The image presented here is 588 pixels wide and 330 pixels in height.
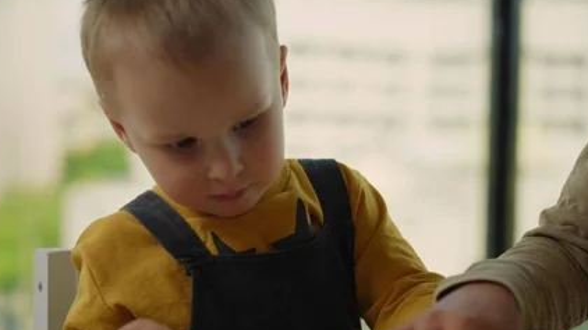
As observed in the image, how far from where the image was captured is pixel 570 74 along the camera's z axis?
2.65m

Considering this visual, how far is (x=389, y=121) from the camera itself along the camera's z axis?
8.46 feet

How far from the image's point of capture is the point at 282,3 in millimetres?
2391

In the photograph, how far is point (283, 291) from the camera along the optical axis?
86 cm

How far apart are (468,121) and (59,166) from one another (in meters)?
1.12

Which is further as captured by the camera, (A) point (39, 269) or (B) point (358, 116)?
(B) point (358, 116)

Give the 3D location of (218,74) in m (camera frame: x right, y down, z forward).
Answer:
(-0.06, -0.07, 0.78)

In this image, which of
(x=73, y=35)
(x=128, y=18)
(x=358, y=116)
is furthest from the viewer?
(x=358, y=116)

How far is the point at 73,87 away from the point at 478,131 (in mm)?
1119

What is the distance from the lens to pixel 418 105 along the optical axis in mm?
2623

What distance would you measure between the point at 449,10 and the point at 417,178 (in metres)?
0.45

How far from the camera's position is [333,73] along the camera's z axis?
2.50 meters

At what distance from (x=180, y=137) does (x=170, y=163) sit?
0.04m

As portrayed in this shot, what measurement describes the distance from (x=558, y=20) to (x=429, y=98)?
1.31ft

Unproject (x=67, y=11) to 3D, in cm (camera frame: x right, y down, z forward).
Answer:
(-47, -32, 210)

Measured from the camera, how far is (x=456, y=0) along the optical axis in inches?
103

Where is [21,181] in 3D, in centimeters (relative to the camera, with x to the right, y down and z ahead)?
(-57, 3, 208)

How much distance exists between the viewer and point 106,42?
0.82 metres

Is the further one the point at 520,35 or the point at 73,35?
the point at 520,35

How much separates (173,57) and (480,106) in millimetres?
1988

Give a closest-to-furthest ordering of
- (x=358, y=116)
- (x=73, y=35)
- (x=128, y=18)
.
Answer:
(x=128, y=18)
(x=73, y=35)
(x=358, y=116)

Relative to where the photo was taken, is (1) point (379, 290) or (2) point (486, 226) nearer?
(1) point (379, 290)

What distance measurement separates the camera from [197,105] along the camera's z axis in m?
0.77
